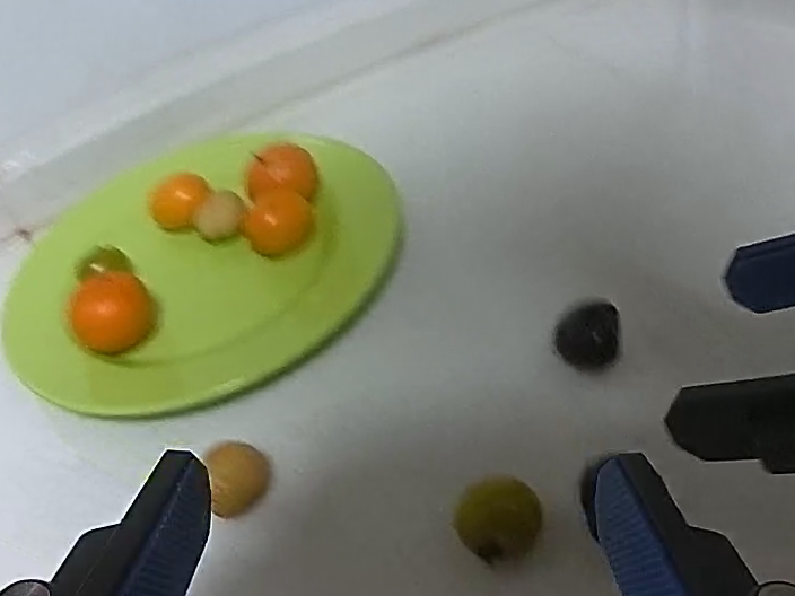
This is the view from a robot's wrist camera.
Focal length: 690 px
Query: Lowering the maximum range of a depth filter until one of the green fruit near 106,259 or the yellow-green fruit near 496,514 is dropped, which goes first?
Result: The green fruit
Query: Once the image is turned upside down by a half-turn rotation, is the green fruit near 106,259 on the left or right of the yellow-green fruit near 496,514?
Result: Right
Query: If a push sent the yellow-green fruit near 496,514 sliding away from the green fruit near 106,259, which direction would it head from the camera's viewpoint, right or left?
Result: Right
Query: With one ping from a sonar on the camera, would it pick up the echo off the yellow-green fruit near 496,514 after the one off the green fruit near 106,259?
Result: No
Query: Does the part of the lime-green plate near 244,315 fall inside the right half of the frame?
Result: No
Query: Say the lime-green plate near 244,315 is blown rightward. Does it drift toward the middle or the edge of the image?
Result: The middle
